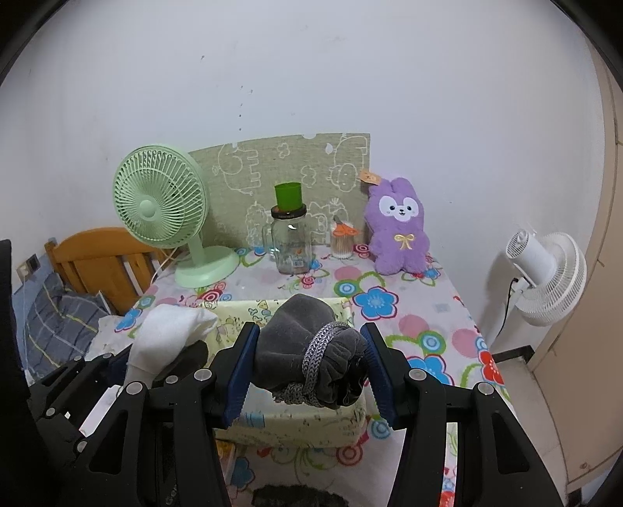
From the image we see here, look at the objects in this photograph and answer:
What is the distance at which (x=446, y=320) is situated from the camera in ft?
1.171

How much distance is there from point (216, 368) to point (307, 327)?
1.80 inches

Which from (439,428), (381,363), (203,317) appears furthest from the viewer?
(203,317)

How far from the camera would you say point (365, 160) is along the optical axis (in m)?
0.512

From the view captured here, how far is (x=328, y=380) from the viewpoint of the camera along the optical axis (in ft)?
0.287

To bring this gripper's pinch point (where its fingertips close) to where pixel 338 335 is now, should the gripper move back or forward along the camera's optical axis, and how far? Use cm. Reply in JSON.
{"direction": "back", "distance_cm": 3.0}

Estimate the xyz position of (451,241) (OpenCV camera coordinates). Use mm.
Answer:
(404, -72, 599)

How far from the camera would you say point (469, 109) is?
15.86 inches

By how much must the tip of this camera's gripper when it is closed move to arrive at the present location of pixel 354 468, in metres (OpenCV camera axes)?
(0.047, 0.178, 0.057)

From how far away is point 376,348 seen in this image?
9.1 cm

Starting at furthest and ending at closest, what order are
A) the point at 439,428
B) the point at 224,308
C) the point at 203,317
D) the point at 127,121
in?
the point at 127,121 > the point at 224,308 > the point at 203,317 > the point at 439,428

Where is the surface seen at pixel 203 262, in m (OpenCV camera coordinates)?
(-0.256, -0.011, 0.540)

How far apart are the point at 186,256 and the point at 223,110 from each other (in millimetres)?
386

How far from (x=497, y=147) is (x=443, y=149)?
0.185 m

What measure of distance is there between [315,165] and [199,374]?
0.536 metres

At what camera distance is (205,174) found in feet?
1.790

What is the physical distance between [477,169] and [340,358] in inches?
25.80

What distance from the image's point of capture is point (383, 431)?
0.723ft

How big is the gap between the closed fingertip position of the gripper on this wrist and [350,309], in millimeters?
144

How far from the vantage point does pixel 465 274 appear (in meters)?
0.650

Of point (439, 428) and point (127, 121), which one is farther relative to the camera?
point (127, 121)

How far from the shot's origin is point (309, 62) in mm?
392

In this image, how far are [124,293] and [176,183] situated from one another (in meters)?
0.710

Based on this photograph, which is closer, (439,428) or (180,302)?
(439,428)

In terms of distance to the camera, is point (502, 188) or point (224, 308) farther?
point (502, 188)

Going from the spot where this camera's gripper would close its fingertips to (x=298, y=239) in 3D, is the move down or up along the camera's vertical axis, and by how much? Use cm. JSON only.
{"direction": "up", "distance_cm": 9.2}

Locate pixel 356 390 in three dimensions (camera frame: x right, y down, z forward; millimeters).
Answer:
(21, 55, 95)
